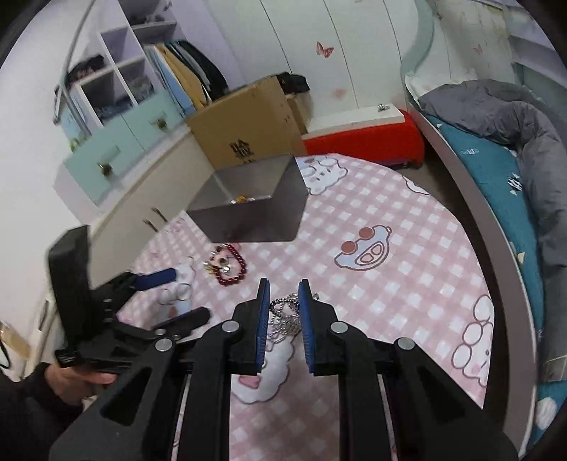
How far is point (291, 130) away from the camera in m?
1.06

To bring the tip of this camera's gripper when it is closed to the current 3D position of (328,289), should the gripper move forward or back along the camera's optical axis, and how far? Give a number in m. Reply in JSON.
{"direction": "forward", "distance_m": 0.071}

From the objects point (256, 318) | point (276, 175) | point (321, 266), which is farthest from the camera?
point (276, 175)

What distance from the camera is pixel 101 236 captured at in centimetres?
57.7

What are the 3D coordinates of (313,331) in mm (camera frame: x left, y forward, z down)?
(-12, 77, 38)

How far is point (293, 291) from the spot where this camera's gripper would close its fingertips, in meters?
0.09

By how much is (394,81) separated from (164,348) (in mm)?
1707

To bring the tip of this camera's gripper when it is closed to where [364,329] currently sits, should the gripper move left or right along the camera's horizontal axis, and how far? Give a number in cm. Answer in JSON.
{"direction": "right", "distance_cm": 6.7}

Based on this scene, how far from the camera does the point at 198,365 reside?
55 millimetres

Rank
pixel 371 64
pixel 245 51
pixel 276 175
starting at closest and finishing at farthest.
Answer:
1. pixel 276 175
2. pixel 371 64
3. pixel 245 51

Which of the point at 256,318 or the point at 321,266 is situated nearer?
the point at 256,318

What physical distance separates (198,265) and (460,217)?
1228mm

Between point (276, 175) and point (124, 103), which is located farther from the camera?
point (124, 103)

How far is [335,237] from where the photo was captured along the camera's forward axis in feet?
0.79

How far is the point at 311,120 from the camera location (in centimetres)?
142.9

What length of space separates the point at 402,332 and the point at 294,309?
0.10 m

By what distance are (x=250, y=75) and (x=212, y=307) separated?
1626mm

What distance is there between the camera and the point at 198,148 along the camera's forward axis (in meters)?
1.06

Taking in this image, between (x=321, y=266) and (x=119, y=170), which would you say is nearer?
(x=321, y=266)

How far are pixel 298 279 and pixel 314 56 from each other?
1539mm

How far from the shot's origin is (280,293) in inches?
8.55

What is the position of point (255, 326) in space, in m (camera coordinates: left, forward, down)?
(0.011, 0.081, 0.038)

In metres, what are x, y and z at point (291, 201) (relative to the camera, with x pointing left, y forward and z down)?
(-0.011, 0.256, -0.035)

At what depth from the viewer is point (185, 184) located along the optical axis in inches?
38.55

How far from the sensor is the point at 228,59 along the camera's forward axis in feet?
3.77

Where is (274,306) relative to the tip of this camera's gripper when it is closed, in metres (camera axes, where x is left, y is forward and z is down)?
(0.009, 0.075, 0.037)

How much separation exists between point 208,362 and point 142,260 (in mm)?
413
